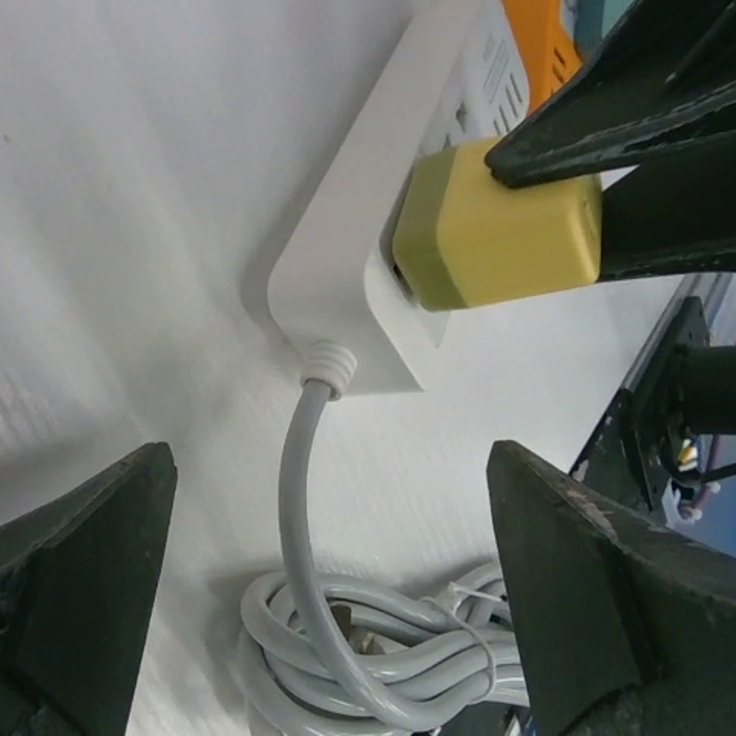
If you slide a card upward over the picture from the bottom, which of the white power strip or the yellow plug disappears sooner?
the yellow plug

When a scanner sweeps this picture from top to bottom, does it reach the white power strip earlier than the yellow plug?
yes

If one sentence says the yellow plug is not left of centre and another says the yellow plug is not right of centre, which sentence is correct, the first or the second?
the first

